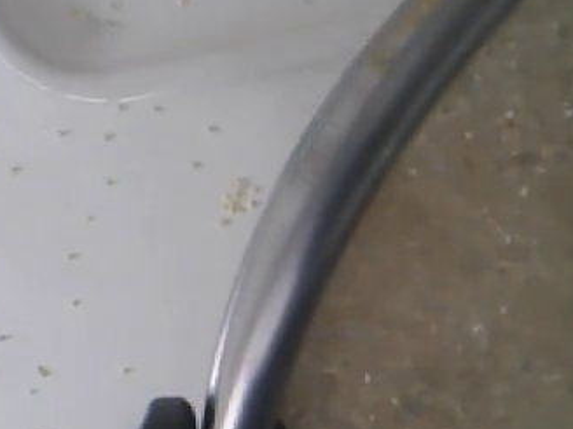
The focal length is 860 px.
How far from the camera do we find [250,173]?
215 millimetres

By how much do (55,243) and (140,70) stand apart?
48 millimetres

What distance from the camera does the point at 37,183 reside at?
20.8 cm

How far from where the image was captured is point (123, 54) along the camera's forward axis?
203 millimetres

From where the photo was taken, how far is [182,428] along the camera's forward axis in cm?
10.2

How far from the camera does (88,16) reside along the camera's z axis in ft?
0.664

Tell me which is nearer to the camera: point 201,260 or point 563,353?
point 563,353

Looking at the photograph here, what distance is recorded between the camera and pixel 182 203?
21.4 centimetres

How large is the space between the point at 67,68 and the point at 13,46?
0.015m

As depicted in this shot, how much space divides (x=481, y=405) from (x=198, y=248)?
0.102m

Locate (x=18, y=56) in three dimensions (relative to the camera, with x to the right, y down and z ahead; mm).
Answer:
(-65, -38, 203)

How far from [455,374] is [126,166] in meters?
0.111

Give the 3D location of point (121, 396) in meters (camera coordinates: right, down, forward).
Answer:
(-0.042, 0.047, 0.217)

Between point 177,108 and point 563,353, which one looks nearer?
point 563,353

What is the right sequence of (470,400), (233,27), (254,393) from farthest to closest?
1. (233,27)
2. (470,400)
3. (254,393)

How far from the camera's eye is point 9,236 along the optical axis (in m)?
0.209

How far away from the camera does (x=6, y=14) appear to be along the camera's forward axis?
0.651 ft

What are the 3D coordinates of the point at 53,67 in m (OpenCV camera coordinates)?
(-0.055, -0.035, 0.200)

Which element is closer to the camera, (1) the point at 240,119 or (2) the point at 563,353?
(2) the point at 563,353

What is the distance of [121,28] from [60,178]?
0.040 meters

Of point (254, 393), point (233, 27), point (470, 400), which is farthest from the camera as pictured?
point (233, 27)

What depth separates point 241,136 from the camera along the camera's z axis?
21.4 centimetres

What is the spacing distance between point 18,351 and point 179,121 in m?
0.071
